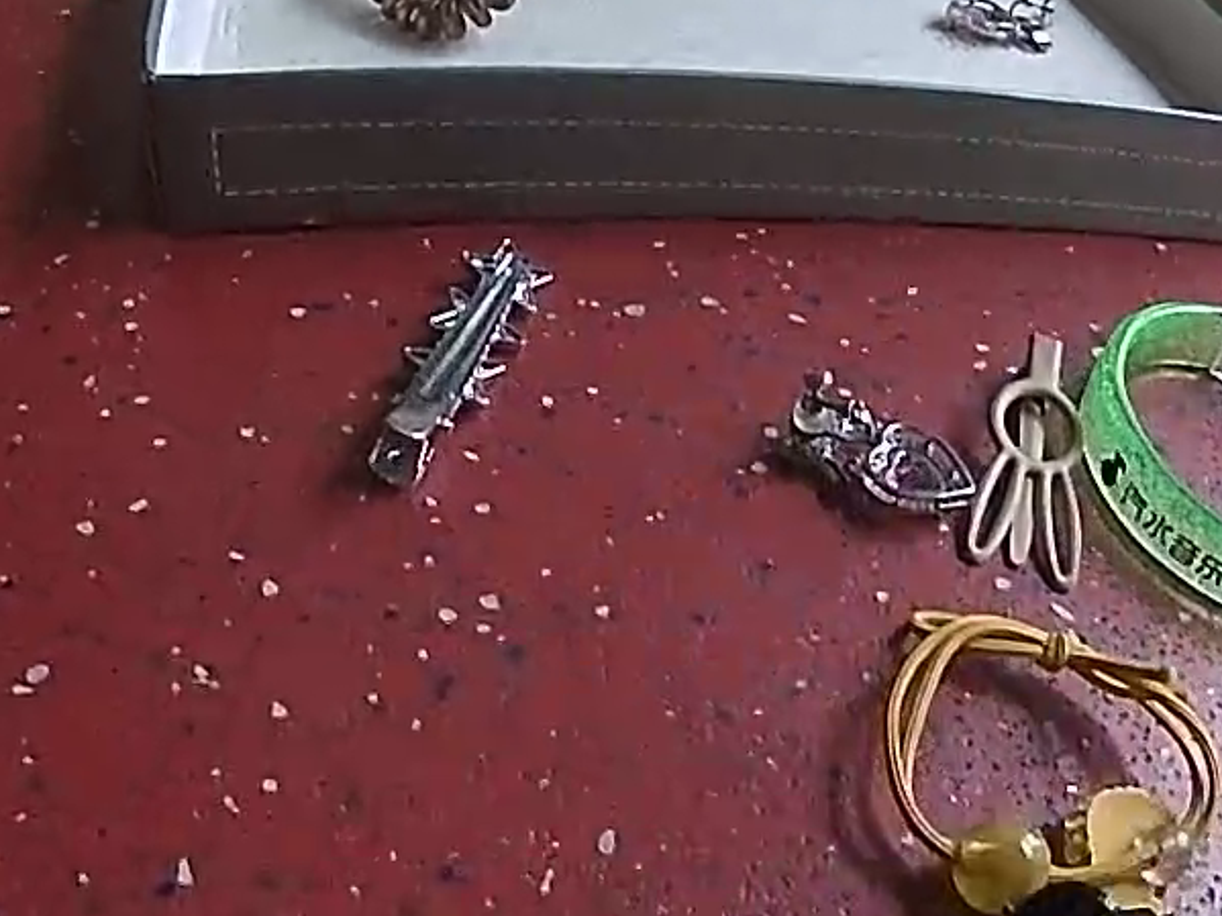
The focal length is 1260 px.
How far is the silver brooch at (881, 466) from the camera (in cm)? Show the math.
True size ≈ 3.4 cm
Opposite edges: (789, 413), (961, 513)
Size in the image = √((961 - 789)² + (513 - 413)²) = 199 px
Depth = focal length · true size / size in the image = 1260 · 3.4 / 199 = 21.5 cm
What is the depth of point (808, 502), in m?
0.207
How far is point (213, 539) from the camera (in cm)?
19.4
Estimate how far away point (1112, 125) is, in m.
0.245
